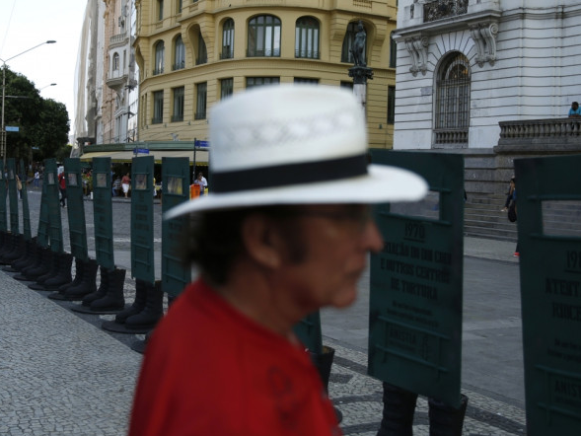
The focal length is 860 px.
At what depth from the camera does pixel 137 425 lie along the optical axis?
1.32m

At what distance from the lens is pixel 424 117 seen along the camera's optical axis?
3133cm

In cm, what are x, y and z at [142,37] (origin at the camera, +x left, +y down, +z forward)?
(922, -1122, 5366)

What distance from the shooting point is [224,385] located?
1203mm

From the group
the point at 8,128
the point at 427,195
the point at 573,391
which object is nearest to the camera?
the point at 573,391

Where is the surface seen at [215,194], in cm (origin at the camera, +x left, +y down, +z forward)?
(11, -4, 132)

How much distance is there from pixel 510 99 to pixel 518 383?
22802mm

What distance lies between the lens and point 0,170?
13862mm

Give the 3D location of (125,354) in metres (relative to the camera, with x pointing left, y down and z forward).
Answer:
(1.35, 1.12, 7.09)

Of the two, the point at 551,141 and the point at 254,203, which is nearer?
the point at 254,203

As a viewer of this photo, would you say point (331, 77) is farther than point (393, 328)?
Yes

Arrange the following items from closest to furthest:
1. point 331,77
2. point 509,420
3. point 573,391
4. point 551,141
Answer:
point 573,391
point 509,420
point 551,141
point 331,77

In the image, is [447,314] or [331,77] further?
[331,77]

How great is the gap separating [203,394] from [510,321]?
27.1 feet

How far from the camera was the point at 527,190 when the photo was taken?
11.9 ft

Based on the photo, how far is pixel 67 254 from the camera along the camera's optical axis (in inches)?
427

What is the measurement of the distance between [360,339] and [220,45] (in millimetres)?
41192

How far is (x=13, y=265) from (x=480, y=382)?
8.26m

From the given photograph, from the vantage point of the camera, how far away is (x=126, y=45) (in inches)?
2793

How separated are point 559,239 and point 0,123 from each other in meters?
69.8

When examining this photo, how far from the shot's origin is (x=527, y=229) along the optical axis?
145 inches

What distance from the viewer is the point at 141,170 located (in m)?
7.70

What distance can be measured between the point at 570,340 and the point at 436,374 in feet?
2.72
